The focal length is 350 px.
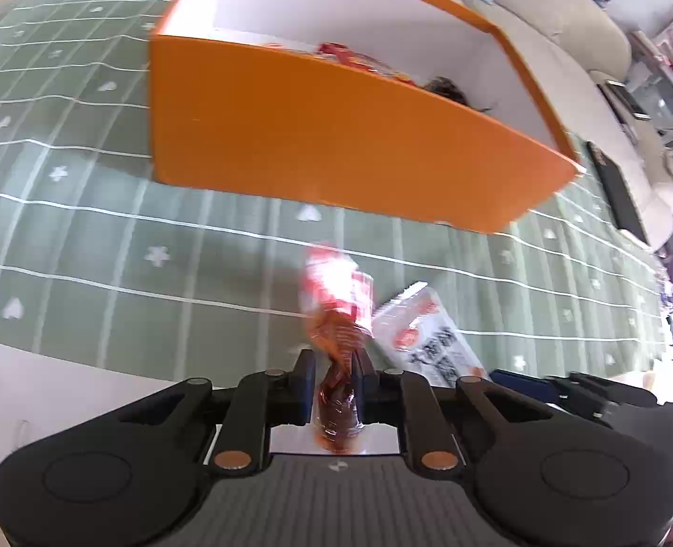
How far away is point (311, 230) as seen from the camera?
24.4 centimetres

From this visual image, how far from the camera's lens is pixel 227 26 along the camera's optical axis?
28.7cm

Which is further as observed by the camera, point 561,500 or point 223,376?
point 223,376

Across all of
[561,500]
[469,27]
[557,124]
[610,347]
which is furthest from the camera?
[610,347]

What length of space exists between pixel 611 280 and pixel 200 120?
0.526 metres

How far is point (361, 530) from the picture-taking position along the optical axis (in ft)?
0.146

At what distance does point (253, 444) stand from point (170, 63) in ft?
0.513

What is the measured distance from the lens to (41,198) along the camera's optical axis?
176 mm

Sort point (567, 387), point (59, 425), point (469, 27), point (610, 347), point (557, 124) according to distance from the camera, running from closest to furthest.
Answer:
point (59, 425) < point (567, 387) < point (557, 124) < point (469, 27) < point (610, 347)

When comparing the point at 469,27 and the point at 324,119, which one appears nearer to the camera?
the point at 324,119

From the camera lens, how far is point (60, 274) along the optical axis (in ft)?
0.554

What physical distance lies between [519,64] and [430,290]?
249mm

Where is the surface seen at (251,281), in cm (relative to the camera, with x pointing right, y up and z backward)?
(-5.3, -0.5, -21.5)

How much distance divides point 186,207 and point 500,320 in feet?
0.864

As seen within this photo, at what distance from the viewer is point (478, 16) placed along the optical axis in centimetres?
28.1

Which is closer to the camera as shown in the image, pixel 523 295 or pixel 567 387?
pixel 567 387

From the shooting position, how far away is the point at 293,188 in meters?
0.232

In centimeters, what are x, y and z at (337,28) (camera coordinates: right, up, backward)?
(0.1, 25.7, -30.4)

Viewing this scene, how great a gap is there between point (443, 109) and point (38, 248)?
0.848 ft

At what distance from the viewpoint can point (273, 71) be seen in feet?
0.461

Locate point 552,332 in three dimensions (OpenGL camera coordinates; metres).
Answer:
(0.217, -0.059, -0.302)

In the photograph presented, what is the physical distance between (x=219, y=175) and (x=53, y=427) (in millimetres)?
188

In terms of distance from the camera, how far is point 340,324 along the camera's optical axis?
15.0 cm
